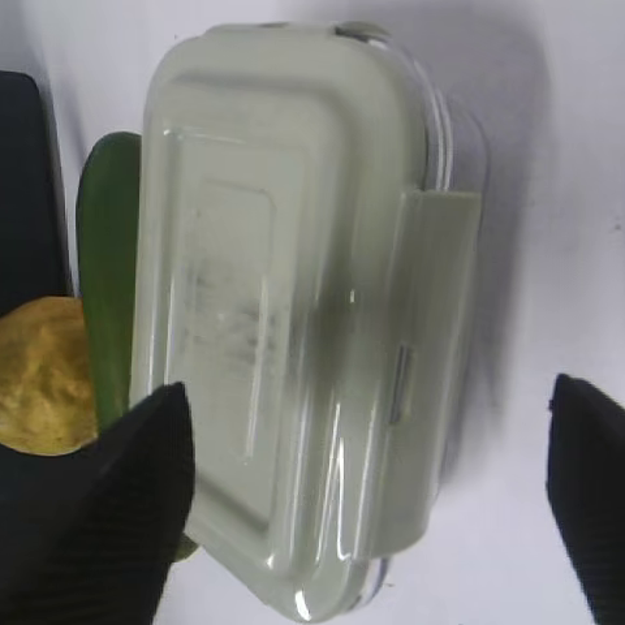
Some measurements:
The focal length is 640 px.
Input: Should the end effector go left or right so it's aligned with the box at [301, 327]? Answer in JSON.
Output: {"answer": "left"}
